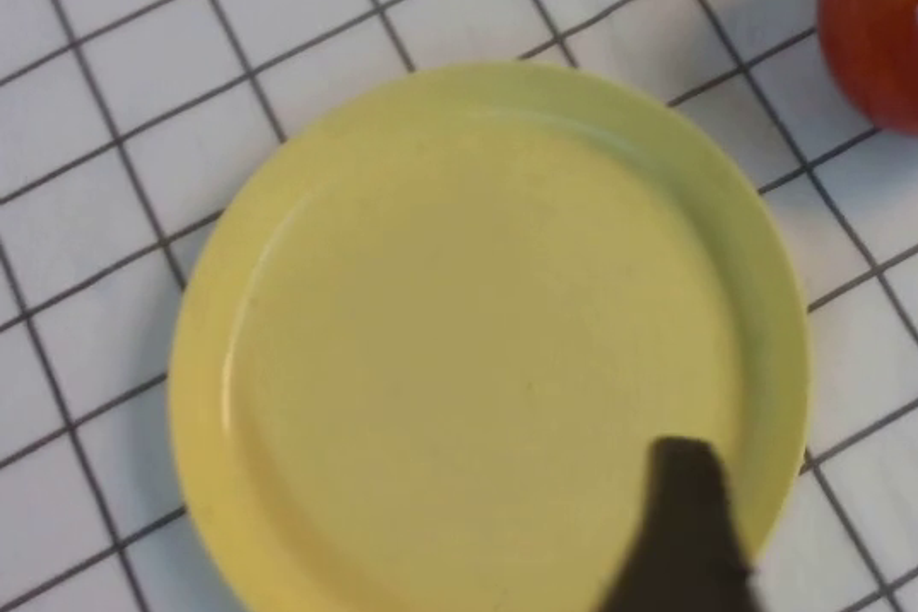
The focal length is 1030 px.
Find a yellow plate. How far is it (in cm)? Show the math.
Position in the image: (503, 276)
Endpoints: (206, 540), (757, 200)
Size in pixels = √((757 - 206)² + (540 - 200)²) = 647 px
Actual size ≈ 18.8 cm
Distance = focal length · actual size / size in pixels = 1030 · 18.8 / 647 = 29.9 cm
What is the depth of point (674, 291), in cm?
31.8
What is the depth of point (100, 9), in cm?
36.2
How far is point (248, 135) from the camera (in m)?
0.34
